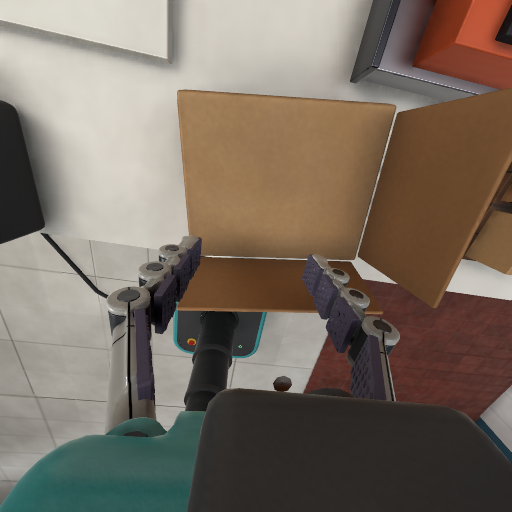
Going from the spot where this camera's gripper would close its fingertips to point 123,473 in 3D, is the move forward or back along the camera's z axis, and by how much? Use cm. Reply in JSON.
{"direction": "back", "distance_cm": 11.9}

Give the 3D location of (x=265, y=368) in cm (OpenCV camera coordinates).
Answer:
(7.2, 85.5, 161.9)

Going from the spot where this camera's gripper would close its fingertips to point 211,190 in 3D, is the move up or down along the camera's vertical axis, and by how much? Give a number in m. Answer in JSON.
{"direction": "up", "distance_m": 0.076}

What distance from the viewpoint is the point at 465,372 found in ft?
5.582

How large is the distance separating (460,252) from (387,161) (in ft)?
0.355

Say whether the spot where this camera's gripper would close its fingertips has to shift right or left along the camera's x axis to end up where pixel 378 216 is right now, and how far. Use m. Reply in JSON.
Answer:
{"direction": "right", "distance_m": 0.129}

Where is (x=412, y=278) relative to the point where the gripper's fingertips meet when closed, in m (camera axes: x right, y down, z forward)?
(0.139, 0.012, 0.039)

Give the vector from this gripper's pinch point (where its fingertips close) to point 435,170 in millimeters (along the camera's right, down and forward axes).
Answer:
(140, -75, 16)

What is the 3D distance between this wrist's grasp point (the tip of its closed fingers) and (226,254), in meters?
0.109

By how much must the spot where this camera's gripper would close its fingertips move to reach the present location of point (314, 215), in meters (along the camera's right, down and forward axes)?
(0.066, -0.053, 0.086)

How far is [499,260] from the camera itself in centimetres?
33.6

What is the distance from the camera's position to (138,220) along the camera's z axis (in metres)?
0.363

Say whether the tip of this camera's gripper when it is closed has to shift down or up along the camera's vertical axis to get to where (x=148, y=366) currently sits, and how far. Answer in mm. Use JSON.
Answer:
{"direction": "down", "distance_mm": 23}

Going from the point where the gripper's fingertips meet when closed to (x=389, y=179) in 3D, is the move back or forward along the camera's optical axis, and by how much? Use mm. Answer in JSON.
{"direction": "forward", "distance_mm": 58}

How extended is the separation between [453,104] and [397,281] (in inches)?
5.60

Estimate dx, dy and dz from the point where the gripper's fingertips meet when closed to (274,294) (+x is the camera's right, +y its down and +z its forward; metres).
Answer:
(0.019, 0.029, 0.058)

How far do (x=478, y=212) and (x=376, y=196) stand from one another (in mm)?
93

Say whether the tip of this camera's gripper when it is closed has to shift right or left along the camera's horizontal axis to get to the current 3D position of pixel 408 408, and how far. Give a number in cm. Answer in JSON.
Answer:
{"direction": "right", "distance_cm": 1.8}

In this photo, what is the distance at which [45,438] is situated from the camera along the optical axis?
1.922 metres

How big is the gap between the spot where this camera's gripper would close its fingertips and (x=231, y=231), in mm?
101
